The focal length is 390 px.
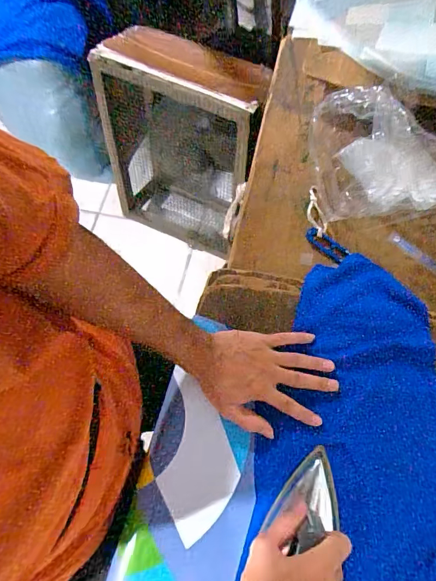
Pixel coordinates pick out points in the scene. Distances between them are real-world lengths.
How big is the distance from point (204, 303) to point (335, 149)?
0.353 metres

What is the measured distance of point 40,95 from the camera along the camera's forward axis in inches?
49.15

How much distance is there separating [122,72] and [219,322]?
77.4cm

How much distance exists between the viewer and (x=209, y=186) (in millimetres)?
1413

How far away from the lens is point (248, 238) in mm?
626

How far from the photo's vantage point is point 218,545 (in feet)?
1.575

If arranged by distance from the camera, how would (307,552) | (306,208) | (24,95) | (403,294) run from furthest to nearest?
(24,95), (306,208), (403,294), (307,552)

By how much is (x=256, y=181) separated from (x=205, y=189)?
0.797 metres

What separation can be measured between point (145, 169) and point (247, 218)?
0.847 m

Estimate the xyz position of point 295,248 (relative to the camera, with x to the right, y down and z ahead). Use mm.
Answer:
(129, -71, 604)

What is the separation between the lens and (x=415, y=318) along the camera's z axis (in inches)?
20.40

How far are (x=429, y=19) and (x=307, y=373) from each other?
609mm

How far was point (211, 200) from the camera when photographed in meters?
1.463

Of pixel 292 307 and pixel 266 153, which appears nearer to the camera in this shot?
pixel 292 307

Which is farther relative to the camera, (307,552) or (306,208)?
(306,208)

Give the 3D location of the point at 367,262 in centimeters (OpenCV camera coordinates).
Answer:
(23.1, -4.5, 55.9)

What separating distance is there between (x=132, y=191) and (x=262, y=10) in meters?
0.916

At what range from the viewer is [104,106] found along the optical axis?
114.2 cm

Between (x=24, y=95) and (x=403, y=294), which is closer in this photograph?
(x=403, y=294)

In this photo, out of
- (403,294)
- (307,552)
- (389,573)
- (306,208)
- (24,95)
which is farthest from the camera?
(24,95)

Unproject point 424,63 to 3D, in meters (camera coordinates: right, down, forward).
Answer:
(0.334, -0.366, 0.552)

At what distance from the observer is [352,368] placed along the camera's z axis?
1.653 ft

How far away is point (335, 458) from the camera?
48.5 cm
